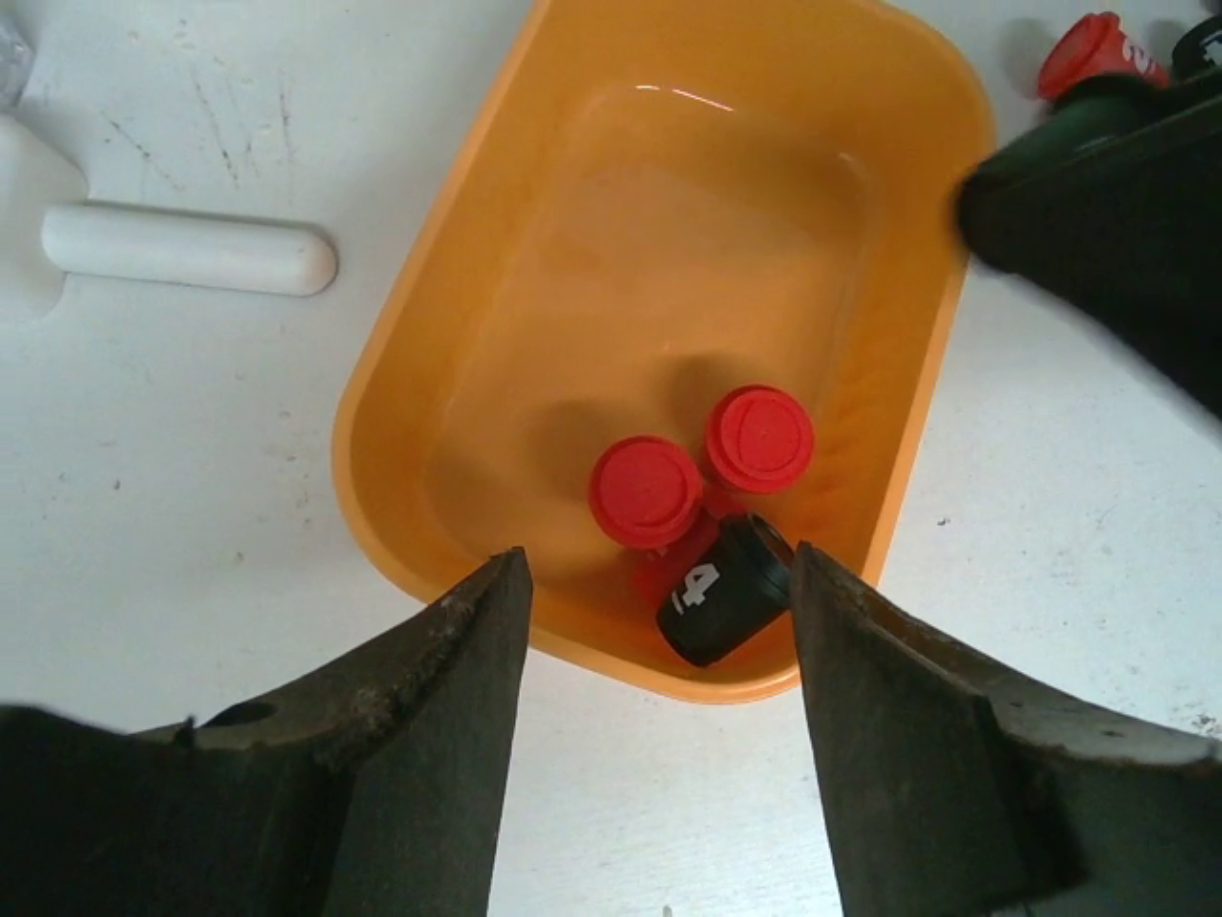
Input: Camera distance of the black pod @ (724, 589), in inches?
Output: 8.8 in
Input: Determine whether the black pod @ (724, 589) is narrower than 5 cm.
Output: yes
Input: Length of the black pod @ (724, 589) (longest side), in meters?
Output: 0.047 m
